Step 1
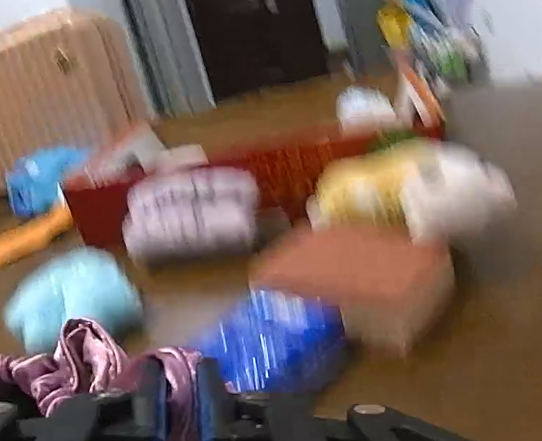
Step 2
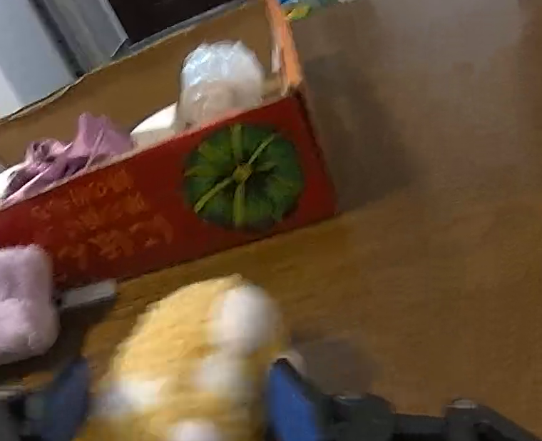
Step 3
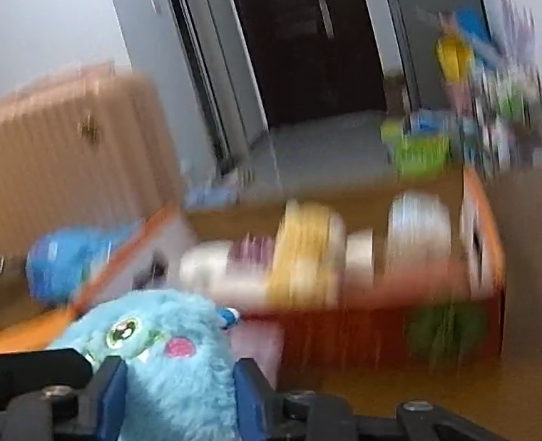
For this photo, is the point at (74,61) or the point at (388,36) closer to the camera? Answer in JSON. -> {"answer": "point at (74,61)"}
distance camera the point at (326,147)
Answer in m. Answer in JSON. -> {"answer_m": 4.08}
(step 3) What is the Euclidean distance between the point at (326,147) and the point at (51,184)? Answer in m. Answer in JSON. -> {"answer_m": 3.53}
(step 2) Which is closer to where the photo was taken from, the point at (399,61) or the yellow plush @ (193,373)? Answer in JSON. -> {"answer": "yellow plush @ (193,373)"}
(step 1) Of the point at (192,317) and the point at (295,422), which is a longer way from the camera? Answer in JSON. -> {"answer": "point at (192,317)"}
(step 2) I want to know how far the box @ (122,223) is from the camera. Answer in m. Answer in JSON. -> {"answer_m": 0.26}
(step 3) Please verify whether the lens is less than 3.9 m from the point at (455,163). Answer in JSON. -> {"answer": true}
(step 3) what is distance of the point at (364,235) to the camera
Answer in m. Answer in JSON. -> {"answer_m": 0.55}
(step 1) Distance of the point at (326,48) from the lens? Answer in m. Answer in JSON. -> {"answer_m": 4.66}
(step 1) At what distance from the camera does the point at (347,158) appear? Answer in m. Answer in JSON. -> {"answer_m": 0.40}
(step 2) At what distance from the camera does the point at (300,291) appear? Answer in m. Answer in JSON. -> {"answer_m": 0.23}
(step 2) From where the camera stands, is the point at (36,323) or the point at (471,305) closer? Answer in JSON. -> {"answer": "point at (471,305)"}
